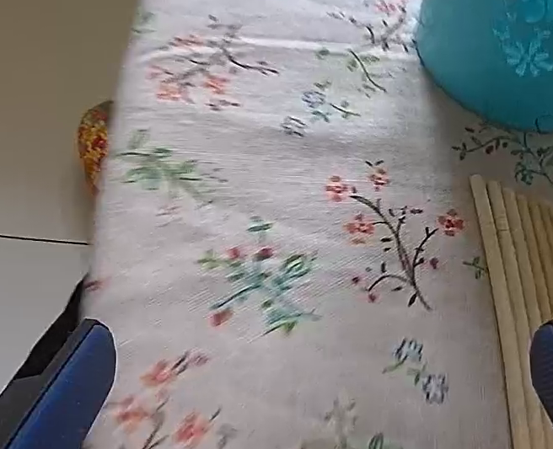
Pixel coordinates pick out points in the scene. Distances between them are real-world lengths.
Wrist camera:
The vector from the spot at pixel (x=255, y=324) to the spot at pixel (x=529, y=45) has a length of 5.6 in.
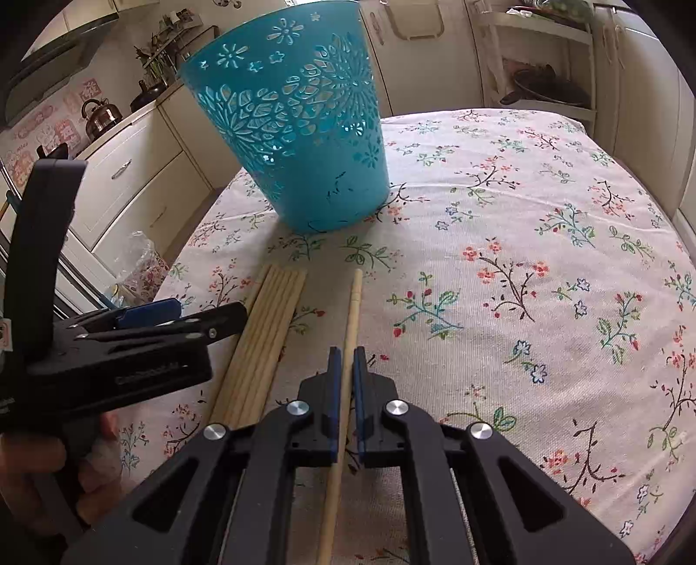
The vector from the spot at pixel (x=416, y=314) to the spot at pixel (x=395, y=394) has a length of 2.3 in.
